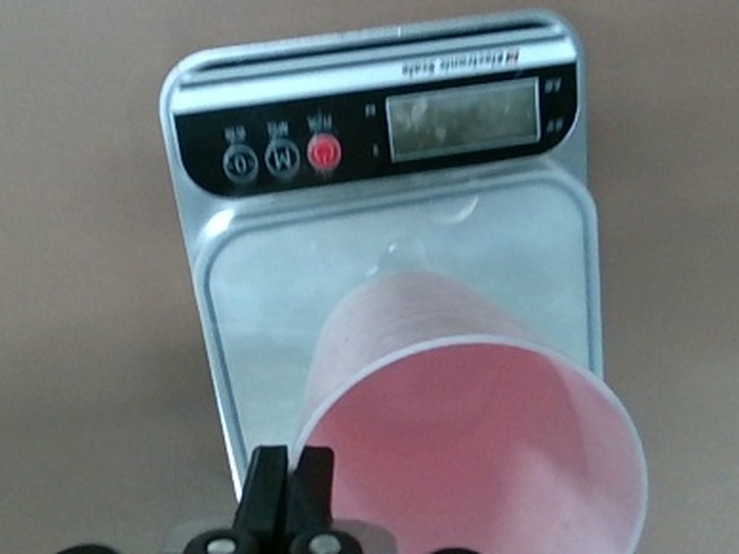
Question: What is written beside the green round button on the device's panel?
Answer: No button is green; one is red.

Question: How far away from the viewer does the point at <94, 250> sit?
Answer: roughly 272 millimeters

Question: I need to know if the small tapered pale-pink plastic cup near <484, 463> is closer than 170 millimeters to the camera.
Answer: no

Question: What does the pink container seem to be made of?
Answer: Plastic

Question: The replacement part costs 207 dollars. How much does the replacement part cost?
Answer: The replacement part costs 207 dollars.

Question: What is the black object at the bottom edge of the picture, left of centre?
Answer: The gripper's fingers

